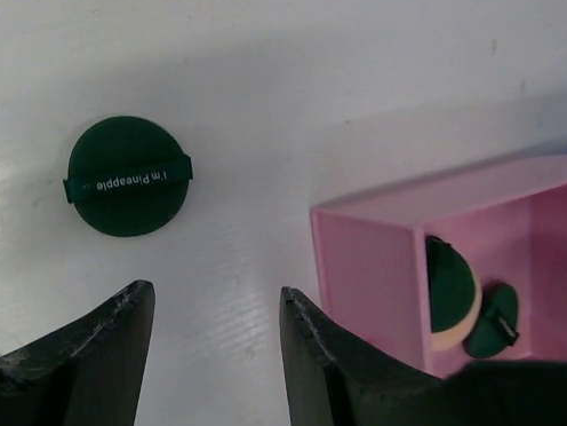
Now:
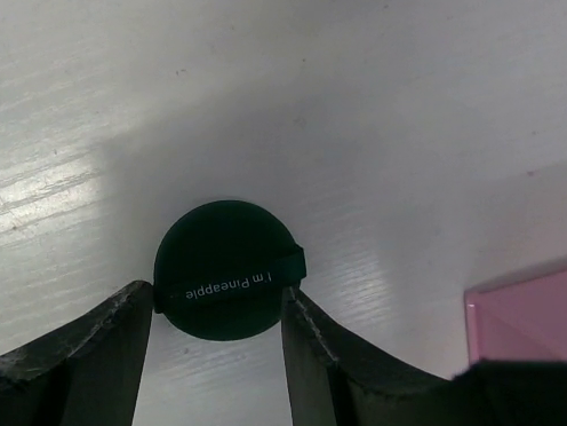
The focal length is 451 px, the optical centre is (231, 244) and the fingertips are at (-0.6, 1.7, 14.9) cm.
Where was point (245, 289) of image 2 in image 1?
[146, 184]
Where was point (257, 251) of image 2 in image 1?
[154, 155]
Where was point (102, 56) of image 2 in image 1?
out of view
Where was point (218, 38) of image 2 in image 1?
out of view
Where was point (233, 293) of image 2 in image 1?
[136, 187]
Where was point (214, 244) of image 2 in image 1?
[120, 146]
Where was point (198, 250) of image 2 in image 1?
[107, 150]
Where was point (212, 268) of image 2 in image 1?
[118, 165]
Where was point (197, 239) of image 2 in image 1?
[106, 142]
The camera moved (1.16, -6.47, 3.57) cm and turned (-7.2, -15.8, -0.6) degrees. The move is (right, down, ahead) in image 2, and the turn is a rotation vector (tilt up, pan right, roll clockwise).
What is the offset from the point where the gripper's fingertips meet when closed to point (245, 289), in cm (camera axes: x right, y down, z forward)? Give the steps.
Same point in image 1: (146, 184)
Lens distortion: small
Corrected for the turn = (146, 184) rotated by (7.2, 15.8, 0.6) degrees = (272, 126)
Disparity in y = 126 - 289 = -163 px
Pixels from centre = 126 - 244 = -118 px
Depth = (focal length * move down - pixels from centre * move ahead) / disparity = (451 * (-6.47) - (-118) * 3.57) / (-163) = (-2917.97 - (-421.26)) / (-163) = -2496.71 / (-163) = 15.3 cm
Right of the camera = (x - centre x) * depth / focal length = (245 - 231) * 15.3 / 451 = 0.5 cm
Down from the camera = (y - centre y) * depth / focal length = (289 - 244) * 15.3 / 451 = 1.5 cm
From the fingertips = (right, down, depth) - fingertips = (0.5, 1.5, 15.3) - (-0.6, 1.7, 14.9) = (1.1, -0.2, 0.4) cm
Between the fingers? yes
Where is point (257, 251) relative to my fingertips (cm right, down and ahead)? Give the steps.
Same point in image 1: (154, 155)
Lens distortion: small
Corrected for the turn = (154, 155) rotated by (7.2, 15.8, 0.6) degrees = (280, 95)
Disparity in y = 95 - 251 = -156 px
Pixels from centre = 95 - 244 = -149 px
Depth = (focal length * move down - pixels from centre * move ahead) / disparity = (451 * (-6.47) - (-149) * 3.57) / (-156) = (-2917.97 - (-531.93)) / (-156) = -2386.04 / (-156) = 15.3 cm
Right of the camera = (x - centre x) * depth / focal length = (257 - 231) * 15.3 / 451 = 0.9 cm
Down from the camera = (y - centre y) * depth / focal length = (251 - 244) * 15.3 / 451 = 0.2 cm
From the fingertips = (right, down, depth) - fingertips = (0.9, 0.2, 15.3) - (-0.6, 1.7, 14.9) = (1.5, -1.5, 0.4) cm
Between the fingers? maybe
